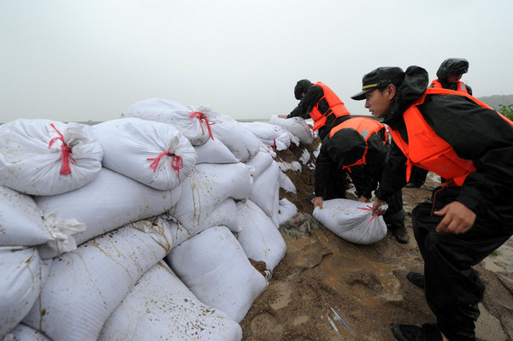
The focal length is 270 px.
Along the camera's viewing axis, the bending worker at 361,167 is 2.11 m out.
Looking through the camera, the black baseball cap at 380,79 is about 1.28 m away.
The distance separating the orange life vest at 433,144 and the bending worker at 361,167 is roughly 0.99 m.
